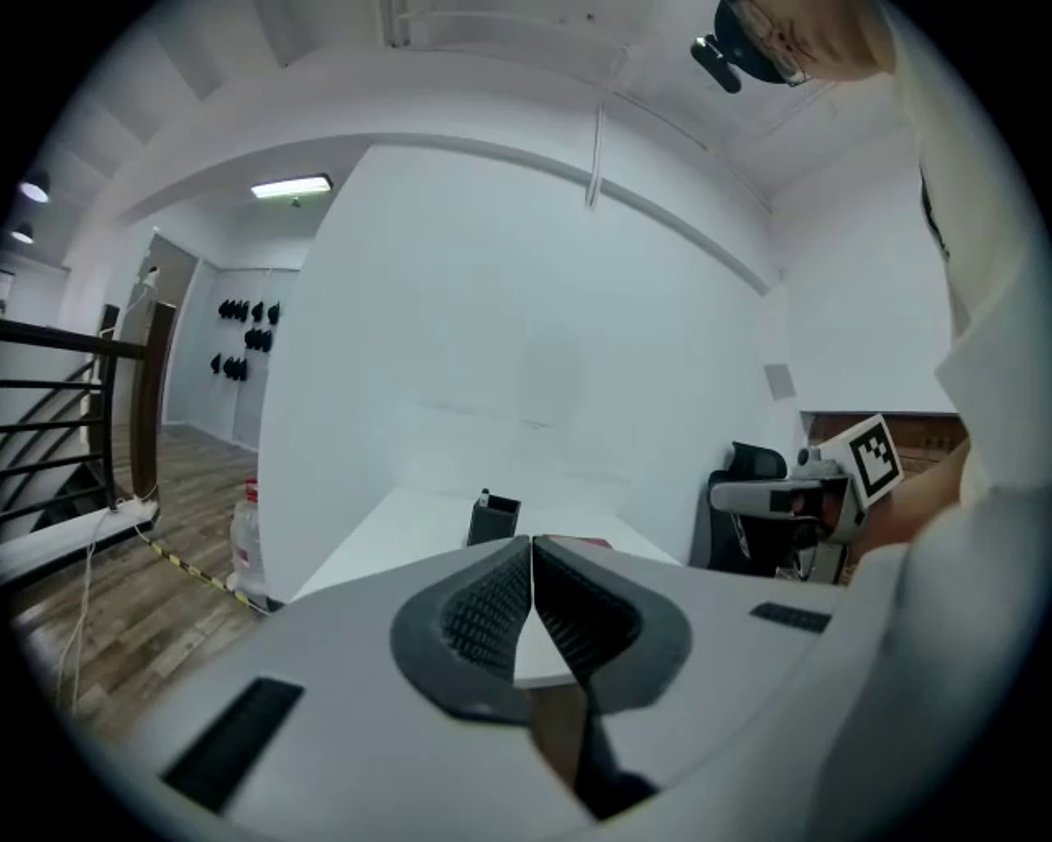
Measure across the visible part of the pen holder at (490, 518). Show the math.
Actual span: about 8.6 cm
Edge pixels: (472, 516), (516, 524)
Span in the image = sqrt((516 - 472)^2 + (524 - 516)^2) = 45 px
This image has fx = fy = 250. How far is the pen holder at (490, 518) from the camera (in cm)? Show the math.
Depth = focal length * actual span / span in the image = 250 * 8.6 / 45 = 47.8 cm
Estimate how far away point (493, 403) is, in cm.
78.9
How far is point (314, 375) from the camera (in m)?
0.665
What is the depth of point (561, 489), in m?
0.840
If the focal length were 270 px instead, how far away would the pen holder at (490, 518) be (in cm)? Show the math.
Depth = focal length * actual span / span in the image = 270 * 8.6 / 45 = 51.6 cm
